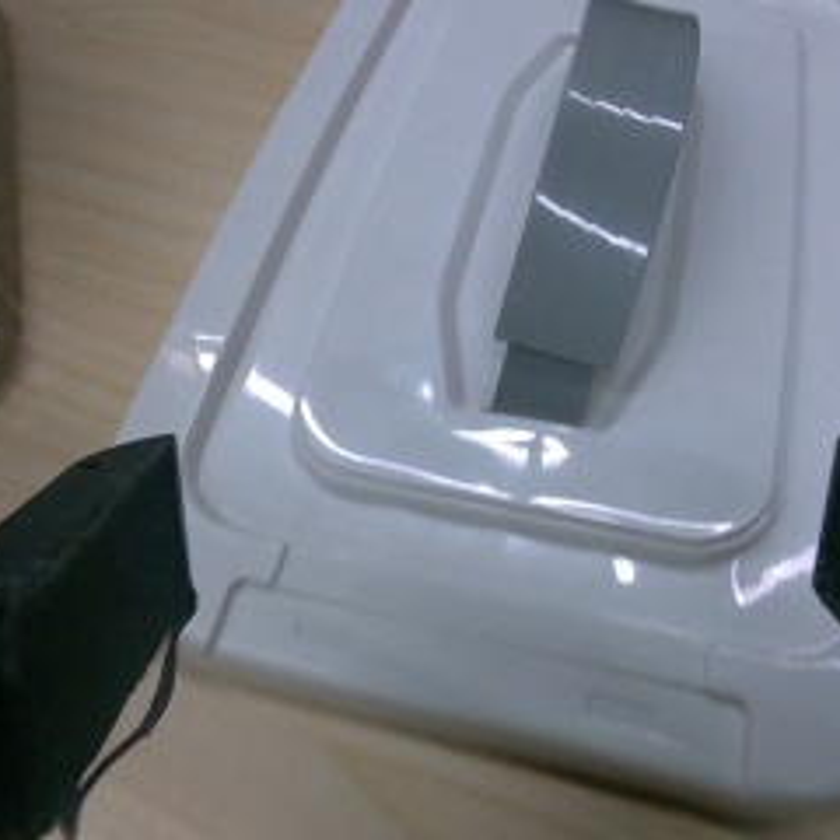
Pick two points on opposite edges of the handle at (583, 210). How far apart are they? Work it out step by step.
True span: about 2.6 cm
Edges: (532, 196), (660, 232)
Span in pixels = sqrt((660 - 532)^2 + (232 - 196)^2) = 133 px
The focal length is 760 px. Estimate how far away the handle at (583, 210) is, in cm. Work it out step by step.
Distance = focal length * true span / span in pixels = 760 * 2.6 / 133 = 14.9 cm
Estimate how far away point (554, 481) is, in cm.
15.9
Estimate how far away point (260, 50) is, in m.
0.242
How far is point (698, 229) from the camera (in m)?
0.189
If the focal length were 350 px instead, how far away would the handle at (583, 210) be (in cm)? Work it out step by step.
Distance = focal length * true span / span in pixels = 350 * 2.6 / 133 = 6.8 cm
